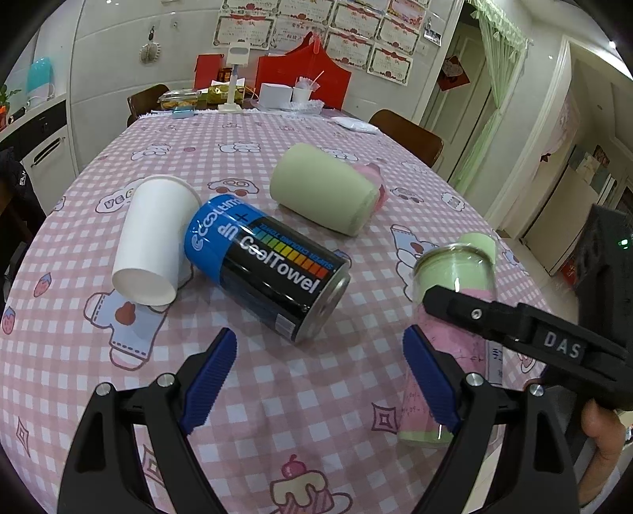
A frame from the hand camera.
Measured in 3D, the distance from the point at <343, 207> to the point at <395, 305> is 10.6 cm.
The estimated depth of the point at <433, 422> from the camera is 9.6 cm.
Looking through the camera, the point at <395, 305> is about 22.0 cm away.
Measured in 3D, the distance from the point at <433, 422> to the point at <220, 437> is 12.1 cm.
When the point at <220, 437> and the point at <431, 352> are compared by camera distance, the farther is the point at <220, 437>.
The estimated depth of the point at <440, 295> from the camera is 12.8 cm.
Checking the point at <127, 214> against the point at <343, 207>, the farther from the camera turns out to be the point at <343, 207>.
